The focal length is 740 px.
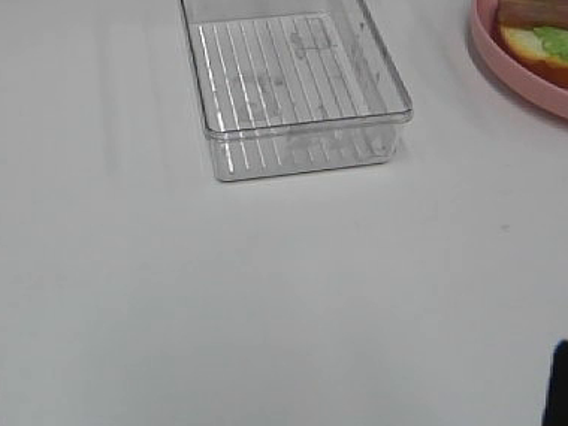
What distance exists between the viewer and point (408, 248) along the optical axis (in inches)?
18.03

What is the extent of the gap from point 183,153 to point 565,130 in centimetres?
27.2

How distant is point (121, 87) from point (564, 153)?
0.32 meters

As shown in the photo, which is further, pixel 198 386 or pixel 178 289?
pixel 178 289

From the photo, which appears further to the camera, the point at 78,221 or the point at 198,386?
the point at 78,221

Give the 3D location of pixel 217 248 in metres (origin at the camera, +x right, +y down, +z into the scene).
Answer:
(-0.041, 0.022, 0.449)

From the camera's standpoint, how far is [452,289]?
44.0 cm

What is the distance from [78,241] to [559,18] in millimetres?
391

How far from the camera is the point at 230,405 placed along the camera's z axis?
1.258 ft

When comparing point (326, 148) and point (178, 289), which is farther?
point (326, 148)

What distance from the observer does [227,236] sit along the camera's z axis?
1.495 ft

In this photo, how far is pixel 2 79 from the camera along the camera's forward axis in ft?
1.76

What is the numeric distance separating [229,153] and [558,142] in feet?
0.77

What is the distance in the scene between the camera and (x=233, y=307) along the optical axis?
0.42 meters

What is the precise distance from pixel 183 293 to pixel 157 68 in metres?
0.20

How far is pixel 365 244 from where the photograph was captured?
18.02 inches

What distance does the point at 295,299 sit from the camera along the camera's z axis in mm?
429

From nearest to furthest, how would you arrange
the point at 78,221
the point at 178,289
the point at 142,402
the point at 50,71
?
the point at 142,402 < the point at 178,289 < the point at 78,221 < the point at 50,71

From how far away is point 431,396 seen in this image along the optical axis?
394mm

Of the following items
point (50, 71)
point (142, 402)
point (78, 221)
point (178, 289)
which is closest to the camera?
point (142, 402)

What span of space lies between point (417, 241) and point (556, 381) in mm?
346

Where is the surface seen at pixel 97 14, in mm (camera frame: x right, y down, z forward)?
(-150, -161, 592)

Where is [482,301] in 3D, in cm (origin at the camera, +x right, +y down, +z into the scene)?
(11.6, 5.1, 43.5)
